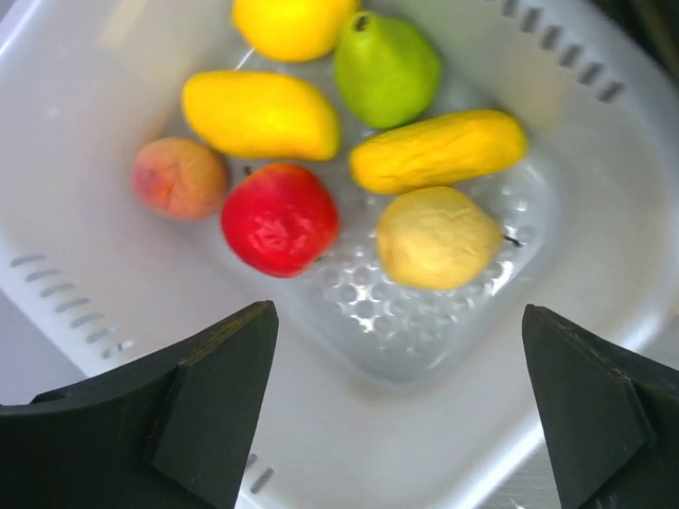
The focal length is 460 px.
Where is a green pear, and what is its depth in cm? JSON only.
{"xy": [385, 55], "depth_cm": 26.9}
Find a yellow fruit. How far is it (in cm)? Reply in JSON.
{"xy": [261, 113], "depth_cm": 31.0}
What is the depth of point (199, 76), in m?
0.32
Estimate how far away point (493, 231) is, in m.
0.30
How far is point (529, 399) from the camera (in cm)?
22.8
